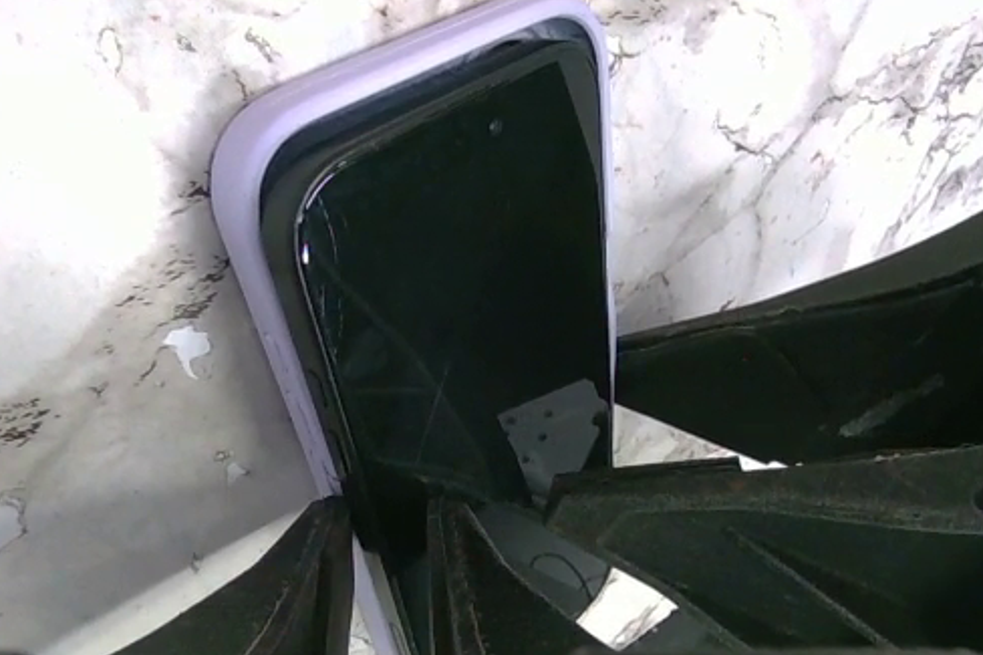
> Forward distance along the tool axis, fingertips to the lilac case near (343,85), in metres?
0.026 metres.
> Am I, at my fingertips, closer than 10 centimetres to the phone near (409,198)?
Yes.
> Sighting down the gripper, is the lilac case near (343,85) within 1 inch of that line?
No.
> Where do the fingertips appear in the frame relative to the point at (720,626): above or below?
Above.
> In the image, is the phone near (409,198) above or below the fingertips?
Above.
